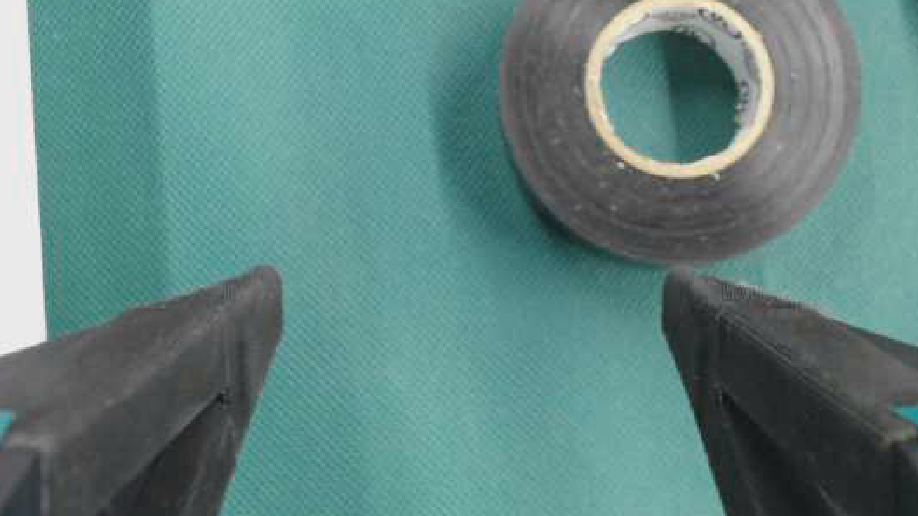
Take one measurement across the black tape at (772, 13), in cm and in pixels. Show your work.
Physical size: about 6.8 cm
Edge pixels: (501, 88), (858, 88)
Size in pixels = 858 - 501 = 357 px
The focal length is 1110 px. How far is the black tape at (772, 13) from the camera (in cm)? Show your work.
Depth = focal length * physical size / size in pixels = 1110 * 6.8 / 357 = 21.1 cm
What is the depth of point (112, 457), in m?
0.11
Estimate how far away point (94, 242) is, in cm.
23.0
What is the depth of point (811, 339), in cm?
12.3
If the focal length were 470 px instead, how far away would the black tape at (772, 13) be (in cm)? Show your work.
Depth = focal length * physical size / size in pixels = 470 * 6.8 / 357 = 9.0 cm
